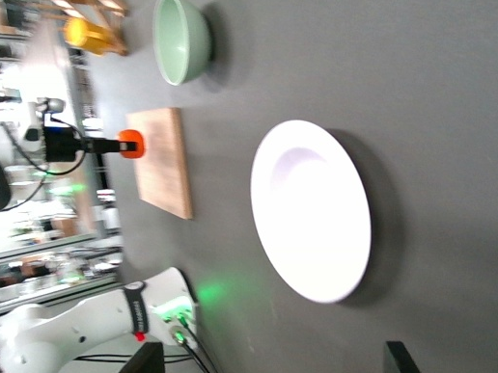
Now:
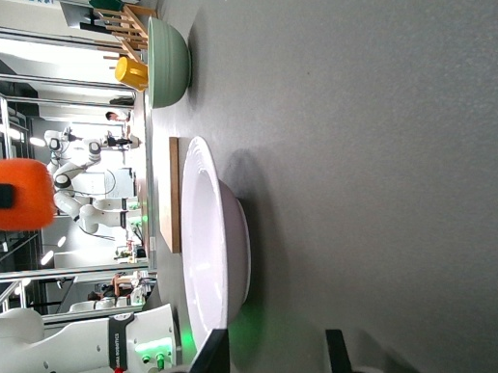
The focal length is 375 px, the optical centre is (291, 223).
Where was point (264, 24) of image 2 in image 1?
[371, 35]
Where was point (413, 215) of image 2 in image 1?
out of view
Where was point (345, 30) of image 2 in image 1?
[484, 63]
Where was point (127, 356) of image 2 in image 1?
[148, 319]
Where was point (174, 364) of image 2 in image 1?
[194, 320]
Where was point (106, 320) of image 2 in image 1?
[118, 292]
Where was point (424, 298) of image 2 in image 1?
out of view
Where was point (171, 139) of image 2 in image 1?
[172, 109]
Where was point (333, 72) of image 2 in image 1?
[470, 88]
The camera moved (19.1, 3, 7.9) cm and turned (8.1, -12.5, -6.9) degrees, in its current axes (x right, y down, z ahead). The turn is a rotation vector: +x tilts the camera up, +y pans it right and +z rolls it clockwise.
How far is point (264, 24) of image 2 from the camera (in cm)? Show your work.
Same point in image 1: (371, 35)
Lens distortion: small
With the camera's turn undone = (371, 35) rotated by (-8.1, 12.5, 6.9) degrees = (475, 102)
Shift in x = 475 - 264 = 211 px
Pixels from centre = 475 - 291 = 184 px
Depth = (focal length * move right - pixels from centre * move ahead) / shift = (375 * 19.1 - 184 * 7.9) / 211 = (7162.5 - 1453.6) / 211 = 5708.9 / 211 = 27.1 cm
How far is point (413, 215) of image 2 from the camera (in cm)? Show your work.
Same point in image 1: out of view, so can't triangulate
Depth ≈ 13.9 cm
